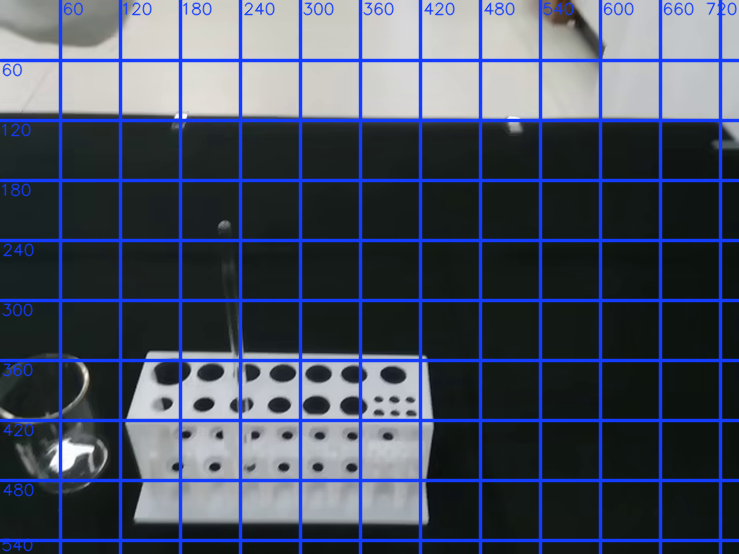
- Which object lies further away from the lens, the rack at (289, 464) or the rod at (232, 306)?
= rack
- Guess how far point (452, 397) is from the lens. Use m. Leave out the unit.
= 0.663
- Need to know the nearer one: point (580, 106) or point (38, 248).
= point (38, 248)
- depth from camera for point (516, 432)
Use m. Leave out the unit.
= 0.636
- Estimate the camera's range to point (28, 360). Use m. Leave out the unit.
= 0.551
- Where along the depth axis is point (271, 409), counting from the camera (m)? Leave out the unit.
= 0.555
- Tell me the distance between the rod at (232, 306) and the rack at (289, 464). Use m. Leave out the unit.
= 0.168
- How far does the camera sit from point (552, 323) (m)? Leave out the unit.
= 0.747
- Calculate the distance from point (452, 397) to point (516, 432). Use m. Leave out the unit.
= 0.066
